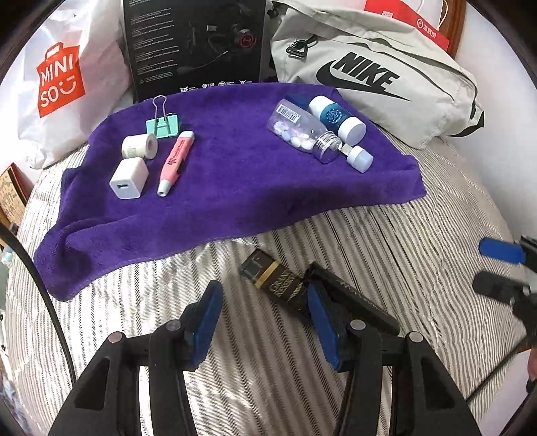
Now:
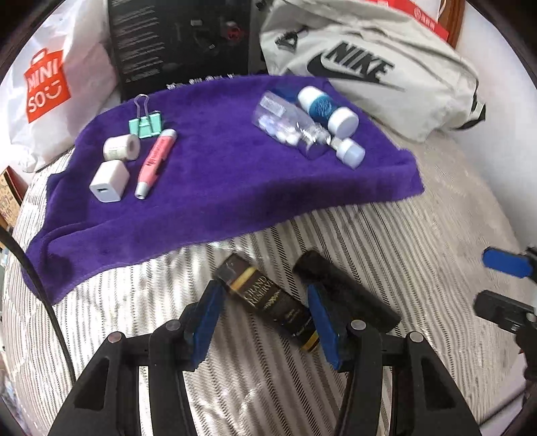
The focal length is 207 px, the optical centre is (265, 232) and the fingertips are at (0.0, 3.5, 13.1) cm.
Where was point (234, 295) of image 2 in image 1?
[260, 287]
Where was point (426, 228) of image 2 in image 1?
[429, 228]
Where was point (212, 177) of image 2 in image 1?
[232, 178]
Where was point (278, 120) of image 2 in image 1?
[292, 126]
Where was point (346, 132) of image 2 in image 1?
[355, 139]
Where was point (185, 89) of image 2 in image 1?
[199, 93]
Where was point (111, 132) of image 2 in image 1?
[127, 132]
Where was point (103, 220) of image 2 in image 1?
[124, 215]
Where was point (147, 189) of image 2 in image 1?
[169, 187]
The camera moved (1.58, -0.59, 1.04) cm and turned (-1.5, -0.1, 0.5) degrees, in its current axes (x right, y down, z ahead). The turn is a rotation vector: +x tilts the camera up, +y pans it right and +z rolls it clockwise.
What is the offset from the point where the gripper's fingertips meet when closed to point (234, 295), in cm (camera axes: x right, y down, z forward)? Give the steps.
In image 1: (260, 287)
Lens distortion: small
With the camera's turn undone = (260, 287) rotated by (1.5, 0.1, -0.5) degrees = (261, 281)
Shift in x = 261 − 234 = 27 px
Pixels from centre = 261 − 265 = -4 px
Depth = (focal length × move right − pixels from centre × move ahead) ÷ shift = (207 × 1.58 − (-4) × 1.04) ÷ 27 = (327.06 − (-4.16)) ÷ 27 = 331.22 ÷ 27 = 12.3 cm
Right of the camera ≈ -1.9 cm
Down from the camera ≈ 3.9 cm
Offset = (right, down, depth) − fingertips = (-1.9, 3.9, 12.3) − (0.0, 3.5, 13.1) = (-1.9, 0.4, -0.8) cm
Would the fingertips close on that exact spot? yes
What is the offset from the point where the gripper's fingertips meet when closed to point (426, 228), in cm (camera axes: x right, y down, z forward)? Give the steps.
In image 1: (429, 228)
Lens distortion: too large to triangulate
Depth ≈ 15.9 cm
Right of the camera ≈ 16.0 cm
Down from the camera ≈ -0.4 cm
Offset = (right, down, depth) − fingertips = (16.0, -0.4, 15.9) − (0.0, 3.5, 13.1) = (16.0, -3.9, 2.8) cm
Would the fingertips close on that exact spot? no
